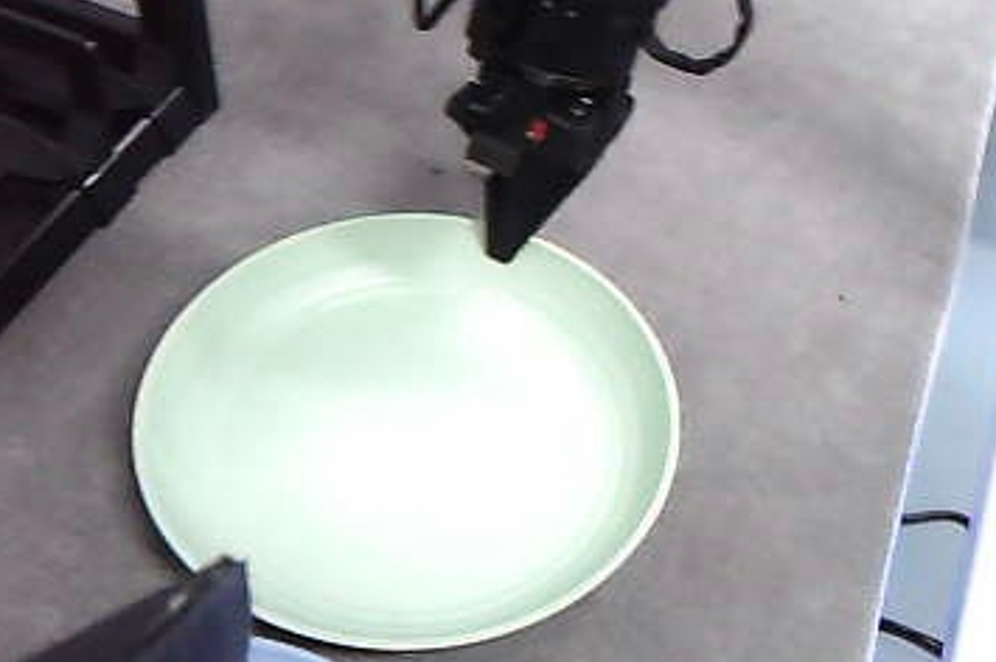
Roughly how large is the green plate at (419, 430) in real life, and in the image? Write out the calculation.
Actual span: about 20.3 cm
Edges: (133, 431), (677, 431)
Span in the image = 677 - 133 = 544 px
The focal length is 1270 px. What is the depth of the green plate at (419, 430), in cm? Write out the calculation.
Depth = focal length * actual span / span in the image = 1270 * 20.3 / 544 = 47.4 cm
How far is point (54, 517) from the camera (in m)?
0.461
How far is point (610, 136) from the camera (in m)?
0.491
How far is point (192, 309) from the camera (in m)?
0.503
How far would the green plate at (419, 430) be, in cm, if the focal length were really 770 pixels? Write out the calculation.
Depth = focal length * actual span / span in the image = 770 * 20.3 / 544 = 28.7 cm
